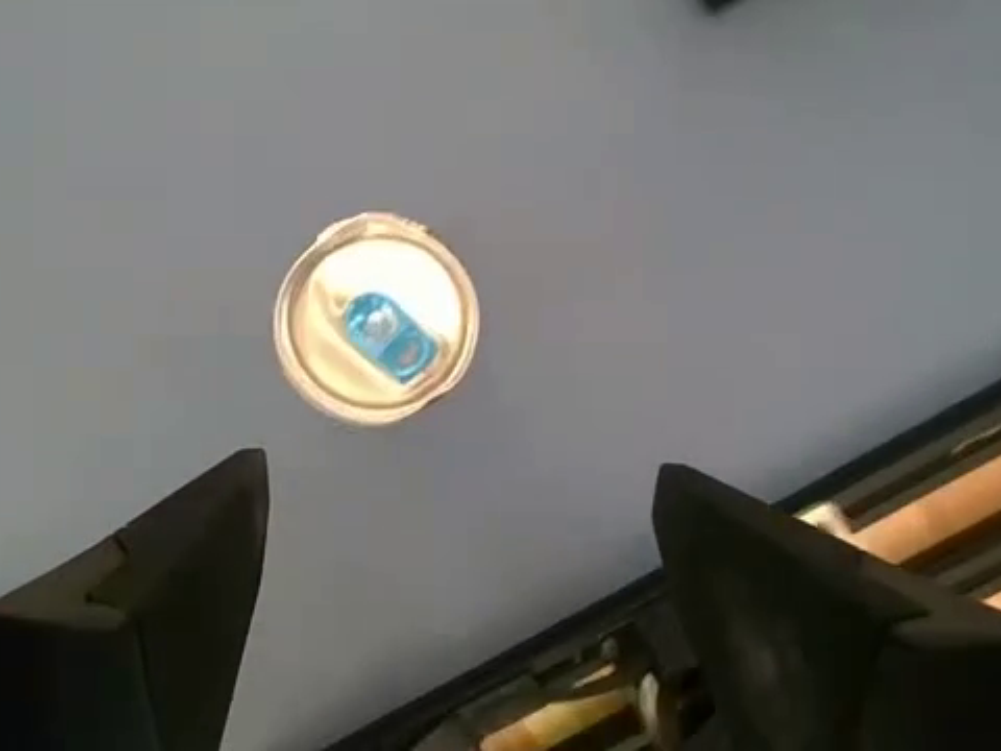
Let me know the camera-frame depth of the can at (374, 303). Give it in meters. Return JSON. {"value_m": 0.168}
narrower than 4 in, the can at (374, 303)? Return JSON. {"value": true}
